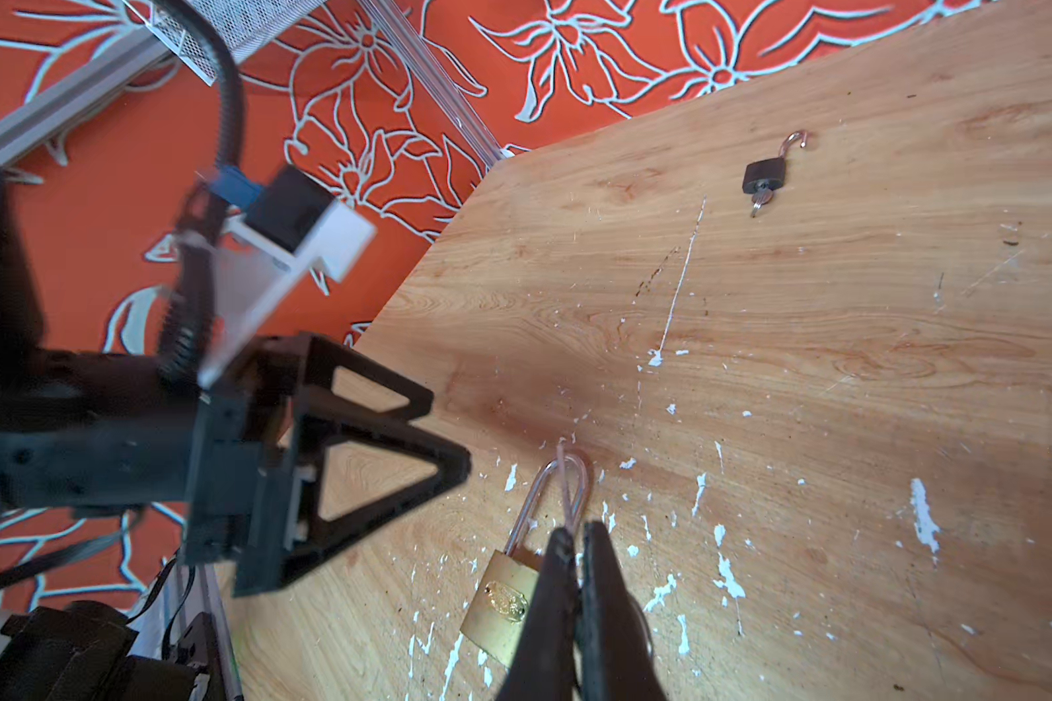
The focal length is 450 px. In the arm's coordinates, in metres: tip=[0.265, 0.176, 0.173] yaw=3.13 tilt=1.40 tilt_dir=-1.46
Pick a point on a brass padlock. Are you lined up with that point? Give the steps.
Brass padlock: at (504, 594)
Spot straight below the gripper: below the picture
Offset right in the picture ≈ -0.146 m
Offset up in the picture ≈ 0.060 m
Picture right, in the arm's axes = (cos(yaw), sin(yaw)) = (cos(3.13), sin(3.13)) = (-1.000, 0.012)
Picture up, in the arm's axes = (-sin(yaw), cos(yaw)) = (-0.012, -1.000)
Move = offset right × picture right + offset up × picture up = -0.146 × (-1.000, 0.012) + 0.060 × (-0.012, -1.000) = (0.145, -0.062) m
Target = tip + move = (0.265, 0.176) + (0.145, -0.062) = (0.410, 0.114) m
Length of the move = √(0.145² + (-0.062)²) = 0.158 m
Lined up (within 0.02 m)? 0.158 ≥ 0.02, so no
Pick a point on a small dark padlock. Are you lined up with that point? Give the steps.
Small dark padlock: at (764, 172)
Spot straight below the gripper: below the picture
Offset right in the picture ≈ 0.100 m
Offset up in the picture ≈ 0.317 m
Picture right, in the arm's axes = (cos(yaw), sin(yaw)) = (cos(3.13), sin(3.13)) = (-1.000, 0.012)
Picture up, in the arm's axes = (-sin(yaw), cos(yaw)) = (-0.012, -1.000)
Move = offset right × picture right + offset up × picture up = 0.100 × (-1.000, 0.012) + 0.317 × (-0.012, -1.000) = (-0.104, -0.316) m
Target = tip + move = (0.265, 0.176) + (-0.104, -0.316) = (0.161, -0.140) m
Length of the move = √((-0.104)² + (-0.316)²) = 0.333 m
Lined up (within 0.02 m)? 0.333 ≥ 0.02, so no
